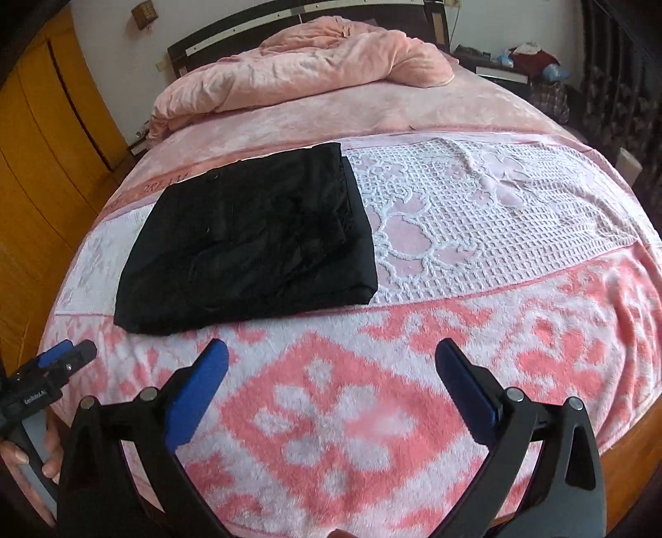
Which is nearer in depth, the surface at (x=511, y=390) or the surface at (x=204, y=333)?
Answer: the surface at (x=511, y=390)
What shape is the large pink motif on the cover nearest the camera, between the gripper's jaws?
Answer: A diamond
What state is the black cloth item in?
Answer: It is folded and lying flat.
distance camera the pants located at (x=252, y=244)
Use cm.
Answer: 24.3cm
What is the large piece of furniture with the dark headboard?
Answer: It is a bed.
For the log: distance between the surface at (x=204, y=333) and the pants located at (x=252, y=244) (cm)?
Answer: 12.9cm
